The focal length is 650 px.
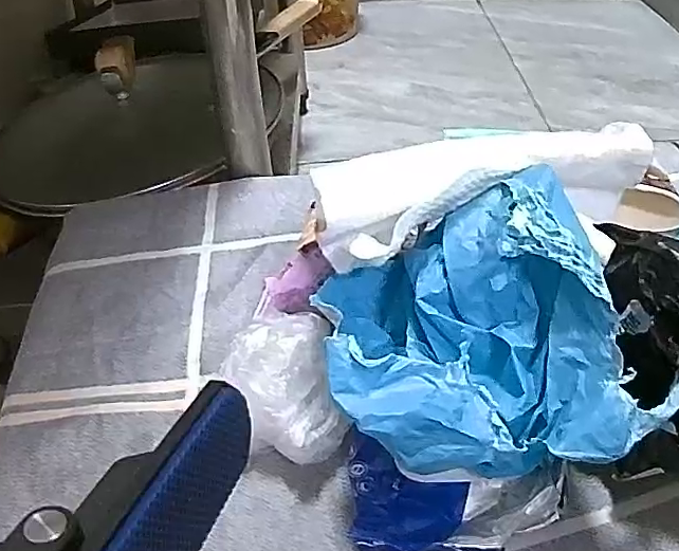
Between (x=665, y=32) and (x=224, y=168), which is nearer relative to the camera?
(x=224, y=168)

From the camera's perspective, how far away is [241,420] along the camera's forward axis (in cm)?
11.2

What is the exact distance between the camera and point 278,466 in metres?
0.311

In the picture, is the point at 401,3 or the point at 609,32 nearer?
the point at 609,32

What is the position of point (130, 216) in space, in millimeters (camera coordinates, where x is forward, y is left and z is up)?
(484, 163, 42)

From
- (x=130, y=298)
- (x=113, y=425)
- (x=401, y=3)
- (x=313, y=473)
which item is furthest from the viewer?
(x=401, y=3)

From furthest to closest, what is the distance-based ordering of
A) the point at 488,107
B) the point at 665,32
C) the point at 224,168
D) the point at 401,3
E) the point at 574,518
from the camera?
the point at 401,3, the point at 665,32, the point at 488,107, the point at 224,168, the point at 574,518

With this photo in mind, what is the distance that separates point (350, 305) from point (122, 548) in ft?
0.798

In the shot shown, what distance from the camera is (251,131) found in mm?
490

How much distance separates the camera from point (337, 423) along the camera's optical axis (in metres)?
0.299

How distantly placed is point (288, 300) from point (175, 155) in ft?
0.853

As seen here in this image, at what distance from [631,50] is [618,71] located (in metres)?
0.139

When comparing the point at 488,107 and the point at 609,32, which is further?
the point at 609,32

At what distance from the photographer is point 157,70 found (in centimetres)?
69.6

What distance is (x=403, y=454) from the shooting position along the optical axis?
0.774 feet

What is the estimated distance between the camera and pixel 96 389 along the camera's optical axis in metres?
0.359

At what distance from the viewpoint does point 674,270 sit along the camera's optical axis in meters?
0.229

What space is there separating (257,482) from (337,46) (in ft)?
3.749

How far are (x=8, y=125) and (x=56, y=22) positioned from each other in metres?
0.361

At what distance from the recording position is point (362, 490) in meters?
0.288

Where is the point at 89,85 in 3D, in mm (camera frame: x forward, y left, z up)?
(691, 298, 206)

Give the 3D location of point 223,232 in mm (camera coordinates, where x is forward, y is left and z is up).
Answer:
(458, 83, 29)

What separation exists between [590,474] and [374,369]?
123mm
